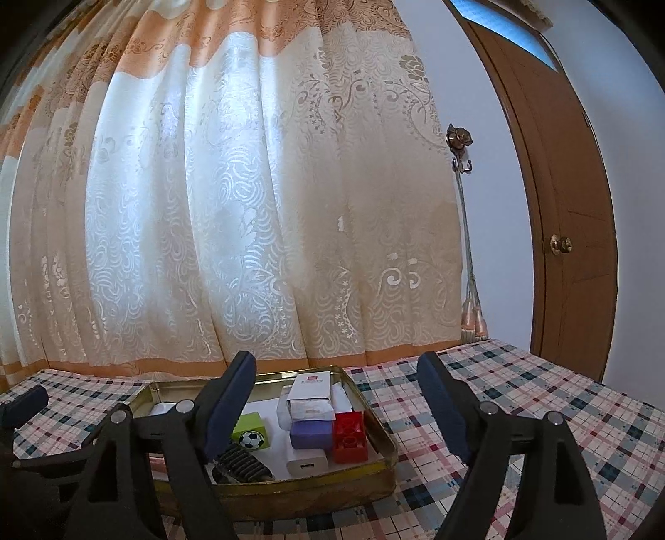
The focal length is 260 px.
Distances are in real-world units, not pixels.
> Tell me the distance between point (483, 380) and point (480, 292). Don't use digits.
Twenty-seven centimetres.
> what is distance between point (203, 139) and point (310, 96)
Don't use digits.
Twenty centimetres.
> How far is point (360, 316) from me, looking through this camera? Don't use digits.
Forty-three centimetres.
> the depth at point (203, 139)? Don't use digits.
Thirty-five centimetres.
> How far away from the viewer does point (310, 96) sit? Don't use digits.
Thirty-six centimetres.
